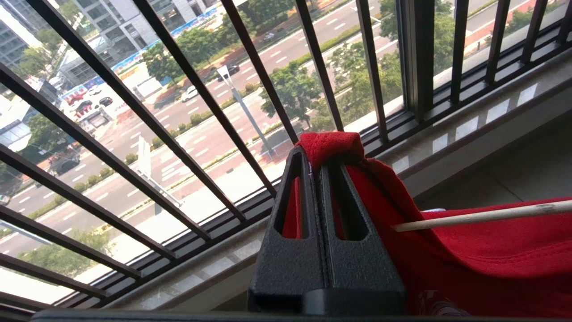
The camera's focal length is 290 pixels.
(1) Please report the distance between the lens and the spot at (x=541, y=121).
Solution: 101.4cm
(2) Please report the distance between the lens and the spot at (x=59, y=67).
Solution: 54.8cm
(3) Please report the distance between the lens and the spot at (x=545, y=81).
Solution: 90.7cm
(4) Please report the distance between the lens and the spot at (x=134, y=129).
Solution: 67.7cm
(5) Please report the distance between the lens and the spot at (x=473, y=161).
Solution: 102.9cm
